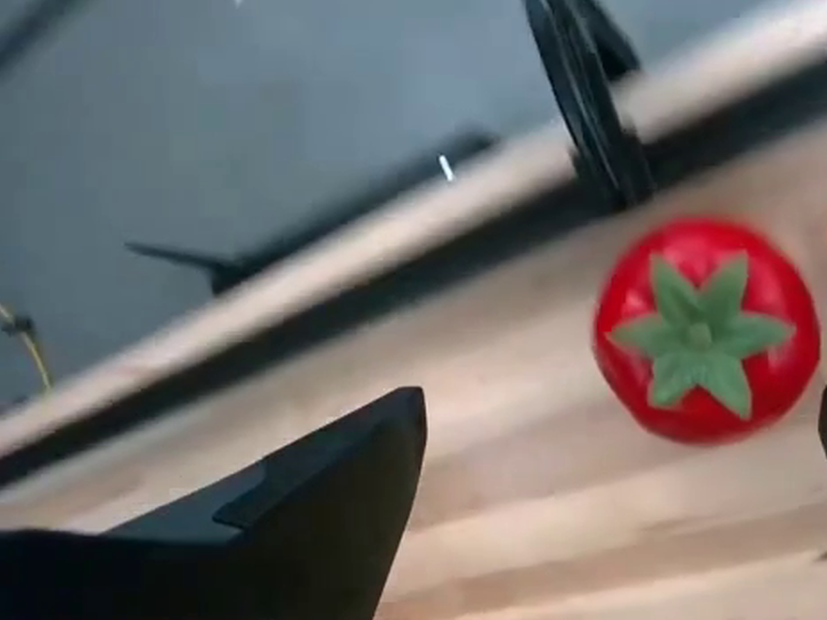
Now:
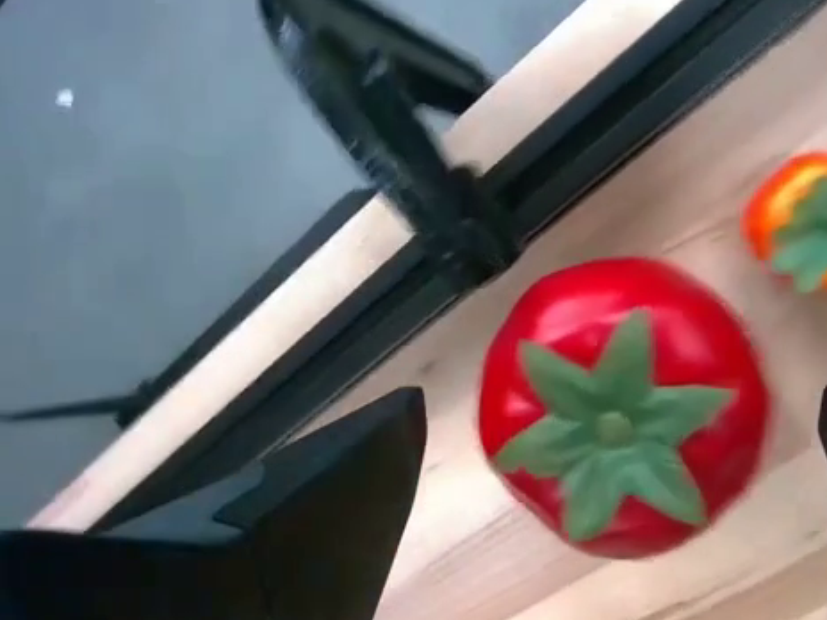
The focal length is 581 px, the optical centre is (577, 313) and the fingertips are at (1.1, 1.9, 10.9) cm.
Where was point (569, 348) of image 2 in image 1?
[686, 269]
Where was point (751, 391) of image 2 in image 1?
[806, 339]
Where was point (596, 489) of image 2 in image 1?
[676, 374]
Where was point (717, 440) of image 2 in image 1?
[773, 365]
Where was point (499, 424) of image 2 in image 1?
[616, 312]
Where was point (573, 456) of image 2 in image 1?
[664, 348]
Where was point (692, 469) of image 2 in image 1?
[749, 379]
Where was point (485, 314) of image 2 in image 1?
[603, 245]
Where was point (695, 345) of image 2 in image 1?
[776, 293]
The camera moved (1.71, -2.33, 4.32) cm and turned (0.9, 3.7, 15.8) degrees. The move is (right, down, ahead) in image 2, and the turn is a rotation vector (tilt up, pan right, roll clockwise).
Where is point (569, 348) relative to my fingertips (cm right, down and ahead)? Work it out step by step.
In image 1: (686, 269)
Lens distortion: small
With the camera's turn undone = (686, 269) rotated by (-0.9, -3.7, -15.8) degrees = (633, 256)
Parallax in y = 256 - 348 = -92 px
Pixels from centre = 256 - 313 = -57 px
Depth = (focal length * move down - pixels from centre * move ahead) / parallax = (581 * (-2.33) - (-57) * 4.32) / (-92) = (-1353.73 - (-246.24)) / (-92) = -1107.49 / (-92) = 12.0 cm
Right of the camera = (x - centre x) * depth / focal length = (569 - 577) * 12.0 / 581 = -0.2 cm
Down from the camera = (y - centre y) * depth / focal length = (348 - 313) * 12.0 / 581 = 0.7 cm
From the fingertips = (right, down, depth) - fingertips = (-0.2, 0.7, 12.0) - (1.1, 1.9, 10.9) = (-1.3, -1.2, 1.1) cm
Between the fingers? maybe
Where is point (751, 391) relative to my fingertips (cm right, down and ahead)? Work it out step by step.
In image 1: (806, 339)
Lens distortion: small
With the camera's turn undone = (806, 339) rotated by (-0.9, -3.7, -15.8) degrees = (764, 290)
Parallax in y = 290 - 391 = -101 px
Pixels from centre = 290 - 313 = -23 px
Depth = (focal length * move down - pixels from centre * move ahead) / parallax = (581 * (-2.33) - (-23) * 4.32) / (-101) = (-1353.73 - (-99.36)) / (-101) = -1254.37 / (-101) = 12.4 cm
Right of the camera = (x - centre x) * depth / focal length = (751 - 577) * 12.4 / 581 = 3.7 cm
Down from the camera = (y - centre y) * depth / focal length = (391 - 313) * 12.4 / 581 = 1.7 cm
From the fingertips = (right, down, depth) - fingertips = (3.7, 1.7, 12.4) - (1.1, 1.9, 10.9) = (2.6, -0.2, 1.5) cm
Between the fingers? maybe
